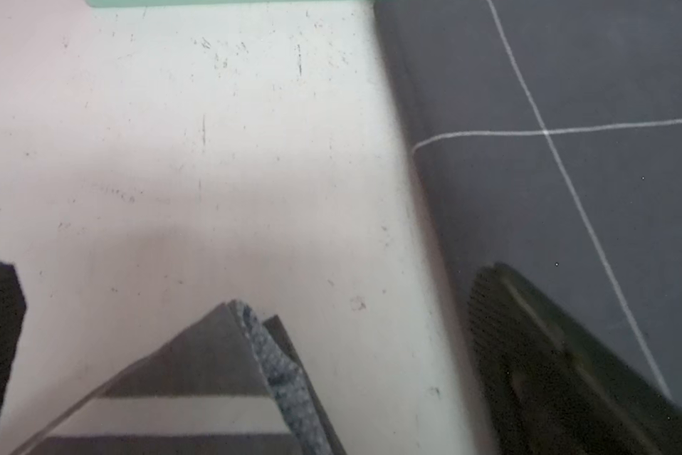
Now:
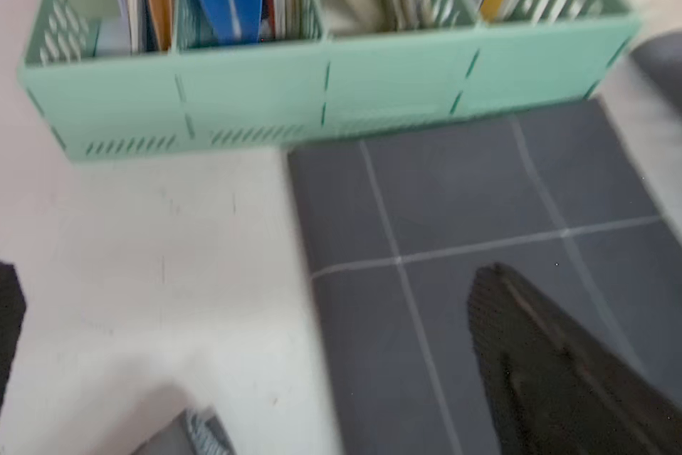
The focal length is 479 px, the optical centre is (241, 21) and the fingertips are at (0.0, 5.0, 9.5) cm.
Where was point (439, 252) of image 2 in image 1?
[607, 126]
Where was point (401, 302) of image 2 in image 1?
[554, 182]
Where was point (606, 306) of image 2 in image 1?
out of view
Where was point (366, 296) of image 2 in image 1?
[500, 174]
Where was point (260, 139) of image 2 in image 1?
out of view
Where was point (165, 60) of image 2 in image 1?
out of view
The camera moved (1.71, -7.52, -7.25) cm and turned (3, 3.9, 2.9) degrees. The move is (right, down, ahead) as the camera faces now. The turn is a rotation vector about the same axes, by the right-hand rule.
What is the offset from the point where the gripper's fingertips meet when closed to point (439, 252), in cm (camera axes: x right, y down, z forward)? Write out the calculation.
Same point in image 1: (607, 126)
Lens distortion: small
Corrected for the turn = (607, 126) rotated by (-3, -3.9, -2.9) degrees = (567, 130)
Shift in x = 567 - 439 = 128 px
Pixels from centre = 567 - 241 = 326 px
Depth = (focal length * move right - pixels from centre * move ahead) / shift = (479 * 1.71 - 326 * (-7.25)) / 128 = (819.09 - (-2363.5)) / 128 = 3182.59 / 128 = 24.9 cm
Right of the camera ≈ 10.3 cm
Down from the camera ≈ 11.2 cm
From the fingertips = (right, down, depth) - fingertips = (10.3, 11.2, 24.9) - (0.0, 5.0, 9.5) = (10.3, 6.2, 15.4) cm
Is that point where the fingertips would close? no
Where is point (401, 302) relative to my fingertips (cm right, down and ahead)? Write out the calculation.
Same point in image 1: (554, 182)
Lens distortion: small
Corrected for the turn = (554, 182) rotated by (-3, -3.9, -2.9) degrees = (522, 188)
Shift in x = 522 - 401 = 121 px
Pixels from centre = 522 - 241 = 281 px
Depth = (focal length * move right - pixels from centre * move ahead) / shift = (479 * 1.71 - 281 * (-7.25)) / 121 = (819.09 - (-2037.25)) / 121 = 2856.34 / 121 = 23.6 cm
Right of the camera ≈ 7.9 cm
Down from the camera ≈ 13.0 cm
From the fingertips = (right, down, depth) - fingertips = (7.9, 13.0, 23.6) - (0.0, 5.0, 9.5) = (7.9, 8.0, 14.1) cm
Is that point where the fingertips would close? no
